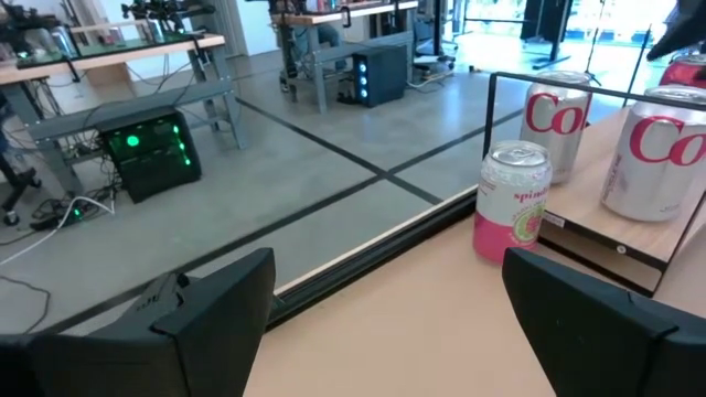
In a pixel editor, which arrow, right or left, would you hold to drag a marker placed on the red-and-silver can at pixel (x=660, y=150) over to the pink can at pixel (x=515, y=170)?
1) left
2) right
1
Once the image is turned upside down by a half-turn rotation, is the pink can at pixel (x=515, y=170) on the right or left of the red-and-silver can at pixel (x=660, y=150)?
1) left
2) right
2
